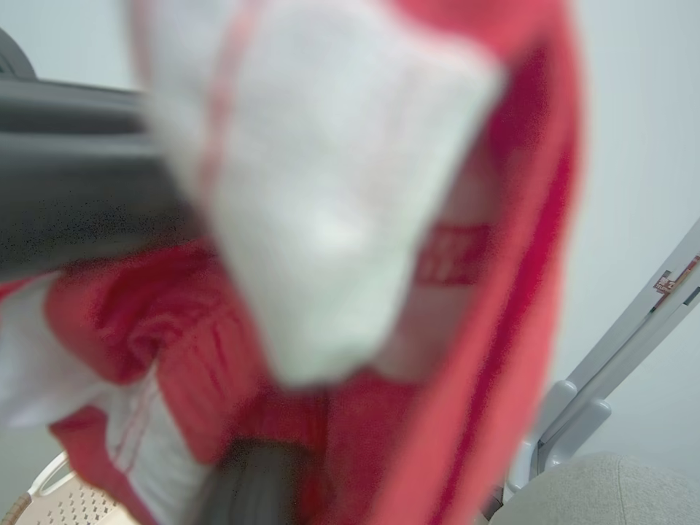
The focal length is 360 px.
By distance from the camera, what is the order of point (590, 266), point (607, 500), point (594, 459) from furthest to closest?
point (590, 266)
point (594, 459)
point (607, 500)

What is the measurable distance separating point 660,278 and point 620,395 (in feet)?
0.747

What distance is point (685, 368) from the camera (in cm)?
63.7

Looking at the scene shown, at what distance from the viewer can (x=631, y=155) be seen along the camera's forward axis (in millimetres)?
596

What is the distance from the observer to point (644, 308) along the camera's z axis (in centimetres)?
64.5

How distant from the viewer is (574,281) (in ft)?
2.227

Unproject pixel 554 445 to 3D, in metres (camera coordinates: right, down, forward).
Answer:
(0.405, 0.365, 0.742)

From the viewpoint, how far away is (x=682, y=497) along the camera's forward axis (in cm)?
38.0

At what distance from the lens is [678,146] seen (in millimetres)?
569

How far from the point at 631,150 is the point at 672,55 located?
141 millimetres

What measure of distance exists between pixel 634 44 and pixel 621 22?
0.039m

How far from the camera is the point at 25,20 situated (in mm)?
458

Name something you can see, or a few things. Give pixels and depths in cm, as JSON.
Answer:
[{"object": "grey seat", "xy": [612, 488], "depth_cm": 39.4}]

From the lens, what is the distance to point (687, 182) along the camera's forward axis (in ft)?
1.893

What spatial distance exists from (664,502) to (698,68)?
1.891 ft

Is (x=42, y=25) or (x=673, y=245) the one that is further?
(x=673, y=245)

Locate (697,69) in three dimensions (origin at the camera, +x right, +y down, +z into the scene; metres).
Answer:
(0.501, -0.278, 0.534)

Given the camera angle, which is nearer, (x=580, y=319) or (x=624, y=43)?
(x=624, y=43)
